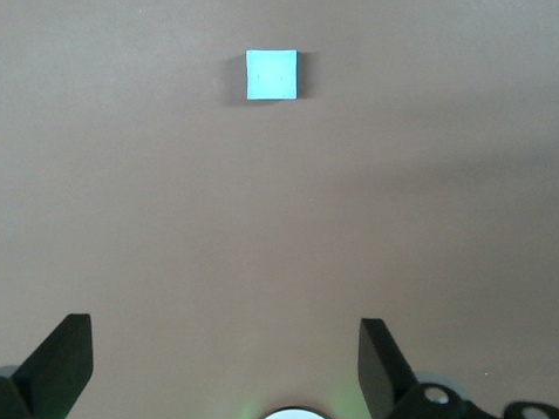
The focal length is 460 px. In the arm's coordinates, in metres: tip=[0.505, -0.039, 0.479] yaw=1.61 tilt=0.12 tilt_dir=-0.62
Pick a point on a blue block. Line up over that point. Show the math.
Blue block: pixel (272, 68)
Going straight down, the gripper lands at: (272, 154)
Error right in the picture ≈ 0.003 m
Error up in the picture ≈ 0.115 m
Picture right, in the arm's axes = (cos(yaw), sin(yaw)) = (cos(1.61), sin(1.61)) = (-0.039, 0.999)
Picture up, in the arm's axes = (-sin(yaw), cos(yaw)) = (-0.999, -0.039)
Move = error right × picture right + error up × picture up = 0.003 × (-0.039, 0.999) + 0.115 × (-0.999, -0.039) = (-0.115, -0.001) m
Goal = tip + move = (0.505, -0.039) + (-0.115, -0.001) = (0.390, -0.040) m
Length of the move = √((-0.115)² + (-0.001)²) = 0.115 m
Already lined up (within 0.02 m)? 0.115 ≥ 0.02, so no
